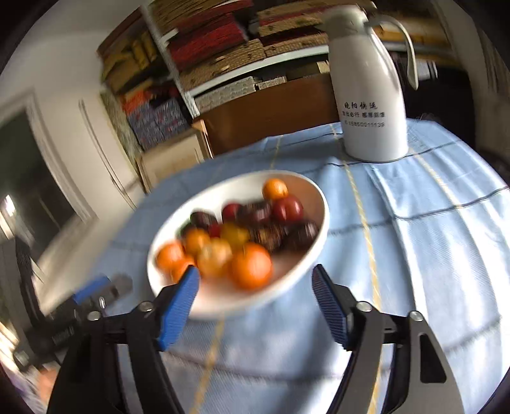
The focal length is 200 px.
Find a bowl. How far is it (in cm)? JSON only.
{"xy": [218, 298], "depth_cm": 19.9}
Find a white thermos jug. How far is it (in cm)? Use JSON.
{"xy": [367, 89], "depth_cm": 23.2}
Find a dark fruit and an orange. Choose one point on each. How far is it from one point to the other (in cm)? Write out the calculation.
Dark fruit: at (287, 209), depth ≈ 22.8 cm
Orange: at (252, 265), depth ≈ 17.7 cm
Gap in the image plane ≈ 6.7 cm
Depth gap = 22.8 - 17.7 = 5.1 cm
Total distance = sqrt(gap in the image plane^2 + depth gap^2) = sqrt(6.7^2 + 5.1^2) = 8.4 cm
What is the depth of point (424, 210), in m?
0.187
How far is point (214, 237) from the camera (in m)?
0.252
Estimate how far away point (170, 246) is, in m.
0.239
